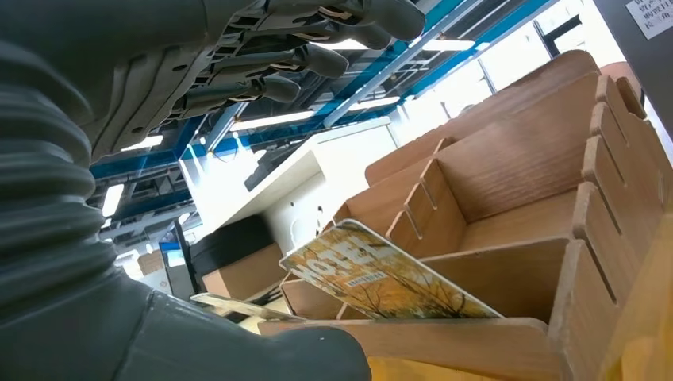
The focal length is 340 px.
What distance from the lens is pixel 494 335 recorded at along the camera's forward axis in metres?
0.083

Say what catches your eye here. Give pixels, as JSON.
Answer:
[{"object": "hotel key card", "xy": [382, 278]}]
